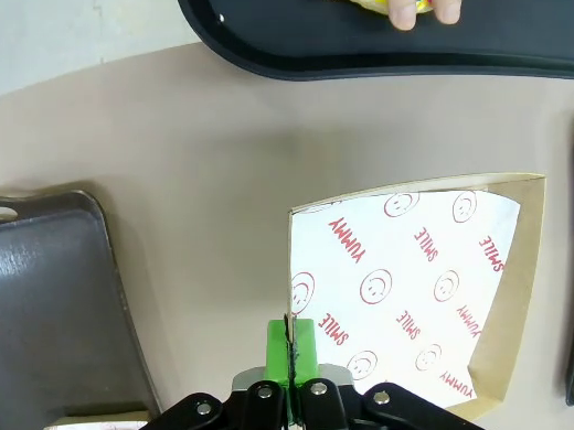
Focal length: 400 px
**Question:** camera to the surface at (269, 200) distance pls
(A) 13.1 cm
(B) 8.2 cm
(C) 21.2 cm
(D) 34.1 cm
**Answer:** D

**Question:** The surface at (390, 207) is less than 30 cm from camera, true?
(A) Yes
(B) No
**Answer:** A

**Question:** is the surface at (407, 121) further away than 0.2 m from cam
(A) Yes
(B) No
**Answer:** A

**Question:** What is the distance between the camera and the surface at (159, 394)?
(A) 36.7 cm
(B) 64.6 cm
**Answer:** A

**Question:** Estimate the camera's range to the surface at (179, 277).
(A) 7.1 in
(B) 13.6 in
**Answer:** B

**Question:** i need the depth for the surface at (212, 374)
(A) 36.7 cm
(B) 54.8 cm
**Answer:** A

